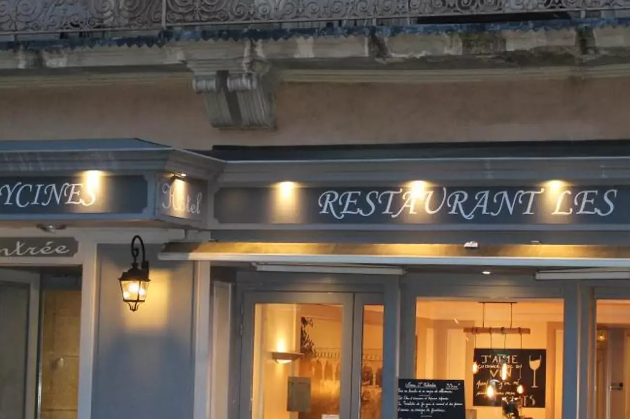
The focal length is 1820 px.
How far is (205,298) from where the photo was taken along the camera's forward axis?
49.9 ft

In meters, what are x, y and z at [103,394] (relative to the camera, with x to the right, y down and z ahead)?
(-1.80, 1.58, 15.43)

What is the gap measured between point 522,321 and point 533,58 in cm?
222

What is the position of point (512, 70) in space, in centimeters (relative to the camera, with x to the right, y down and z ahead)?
(157, -111, 1461)

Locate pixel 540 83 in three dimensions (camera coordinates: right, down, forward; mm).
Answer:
(1794, -1008, 14662)

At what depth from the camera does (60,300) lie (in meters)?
17.1

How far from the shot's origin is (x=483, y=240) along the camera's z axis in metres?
14.6

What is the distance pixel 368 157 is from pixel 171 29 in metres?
1.90

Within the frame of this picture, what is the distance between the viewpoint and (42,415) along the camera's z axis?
17047 millimetres

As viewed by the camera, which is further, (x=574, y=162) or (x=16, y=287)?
(x=16, y=287)

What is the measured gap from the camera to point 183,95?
1555 cm

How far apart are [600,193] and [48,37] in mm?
4837

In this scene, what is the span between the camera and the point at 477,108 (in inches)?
584

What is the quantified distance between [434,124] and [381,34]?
3.53 ft

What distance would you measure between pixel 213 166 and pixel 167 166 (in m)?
0.79

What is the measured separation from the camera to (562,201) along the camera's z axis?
14307mm

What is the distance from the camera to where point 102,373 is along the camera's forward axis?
1545 cm

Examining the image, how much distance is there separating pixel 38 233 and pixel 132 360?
1.41 meters

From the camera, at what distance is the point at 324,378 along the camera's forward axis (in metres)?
15.6
